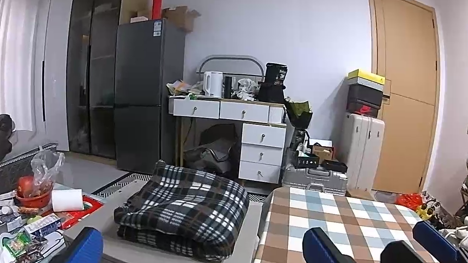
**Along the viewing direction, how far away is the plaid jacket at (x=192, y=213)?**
24.8 centimeters

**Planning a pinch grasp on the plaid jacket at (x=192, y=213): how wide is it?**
14.1 centimeters

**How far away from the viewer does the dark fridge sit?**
163.7 centimeters

